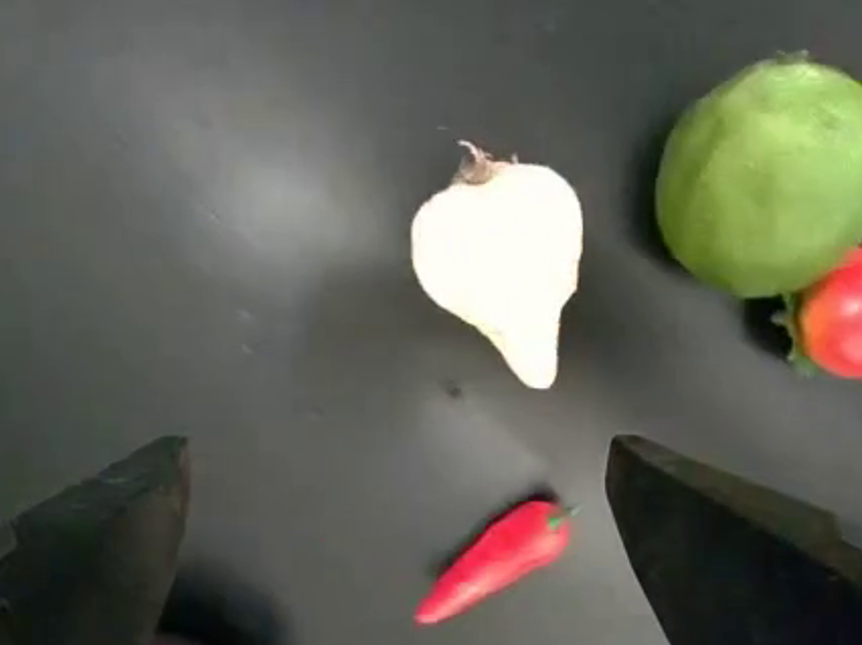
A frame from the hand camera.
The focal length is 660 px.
<question>In a top-to-bottom list of what's in the photo, would the garlic bulb near (498,225) be placed after the glossy red pepper near (525,538)?</question>
<answer>no</answer>
<question>For a loop over y counting up from 0 in top-left-origin pixel coordinates, which is reached first, the garlic bulb near (498,225) or the glossy red pepper near (525,538)?</question>
<answer>the garlic bulb</answer>
